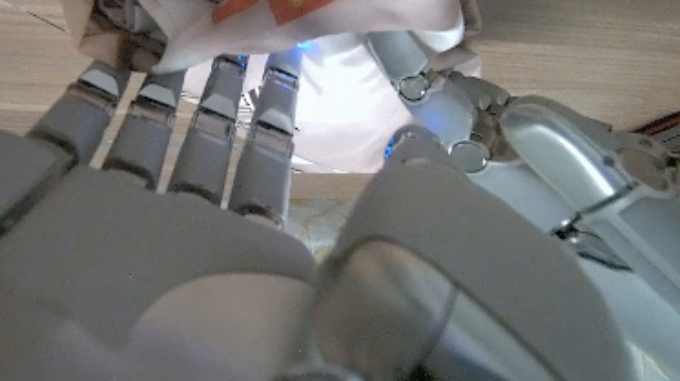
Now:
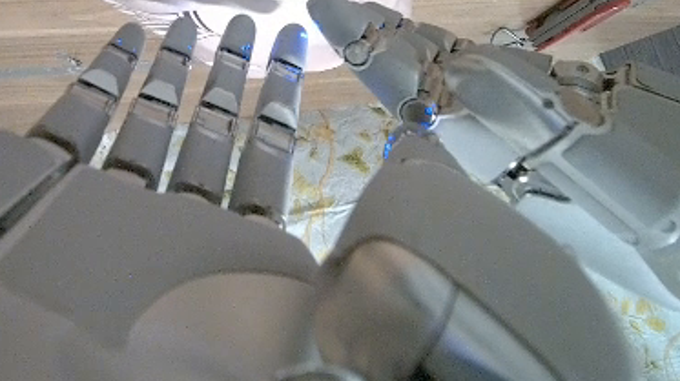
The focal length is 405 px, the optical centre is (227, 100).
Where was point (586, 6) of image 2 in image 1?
[677, 136]
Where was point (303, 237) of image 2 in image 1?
hidden
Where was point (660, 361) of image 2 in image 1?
out of view
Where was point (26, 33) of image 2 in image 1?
hidden
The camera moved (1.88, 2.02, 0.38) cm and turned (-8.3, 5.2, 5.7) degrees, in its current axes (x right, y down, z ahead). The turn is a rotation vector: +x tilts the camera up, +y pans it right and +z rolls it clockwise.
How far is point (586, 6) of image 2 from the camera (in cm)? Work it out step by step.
Same point in image 1: (677, 136)
Lens distortion: small, but non-square pixels can throw off triangulation
Depth ~ 38.6 cm
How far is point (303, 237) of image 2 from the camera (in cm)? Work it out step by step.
Same point in image 1: hidden, so can't triangulate
Depth ~ 62.0 cm
